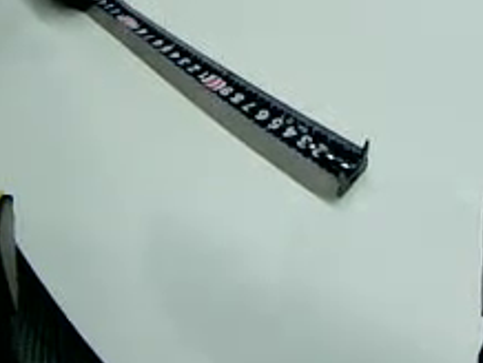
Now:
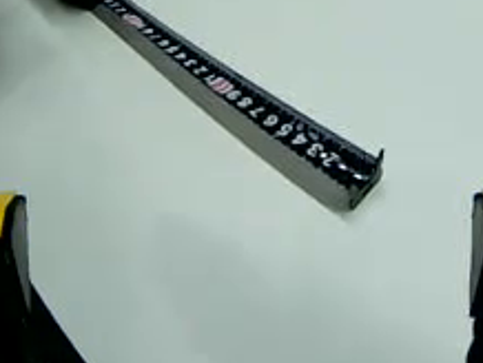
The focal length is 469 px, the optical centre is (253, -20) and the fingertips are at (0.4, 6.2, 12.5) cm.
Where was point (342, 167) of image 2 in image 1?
[330, 156]
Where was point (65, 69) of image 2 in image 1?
[60, 68]
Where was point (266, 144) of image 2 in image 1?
[259, 138]
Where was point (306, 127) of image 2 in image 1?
[296, 120]
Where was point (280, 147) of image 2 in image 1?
[272, 139]
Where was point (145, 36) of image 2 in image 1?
[139, 36]
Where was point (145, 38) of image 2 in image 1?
[139, 38]
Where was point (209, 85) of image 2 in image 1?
[203, 82]
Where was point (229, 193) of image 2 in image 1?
[223, 184]
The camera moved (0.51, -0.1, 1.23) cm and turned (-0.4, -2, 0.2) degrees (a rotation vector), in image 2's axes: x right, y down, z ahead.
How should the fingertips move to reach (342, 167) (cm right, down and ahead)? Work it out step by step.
Same point in image 1: (330, 156)
Lens distortion: too large to triangulate
Depth ~ 20.0 cm
Right of the camera ~ 4.1 cm
Down from the camera ~ 8.5 cm
Offset = (right, down, depth) - fingertips = (4.1, 8.5, 20.0) - (0.4, 6.2, 12.5) = (3.7, 2.3, 7.5) cm
Would closing now pinch that exact spot? no
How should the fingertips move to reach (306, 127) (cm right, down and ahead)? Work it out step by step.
Same point in image 1: (296, 120)
Lens distortion: small
With the camera's turn undone = (296, 120) rotated by (0.4, 2, -0.2) degrees = (313, 117)
Shift in y = 117 - 127 = -10 px
Pixels from centre = 117 - (-20) = 137 px
Depth = (focal length * move down - pixels from centre * move ahead) / shift = (469 * (-0.1) - 137 * 1.23) / (-10) = (-46.9 - 168.51) / (-10) = -215.41 / (-10) = 21.5 cm
Right of the camera ~ 2.6 cm
Down from the camera ~ 7.0 cm
Offset = (right, down, depth) - fingertips = (2.6, 7.0, 21.5) - (0.4, 6.2, 12.5) = (2.2, 0.8, 9.0) cm
Would closing now pinch that exact spot? no
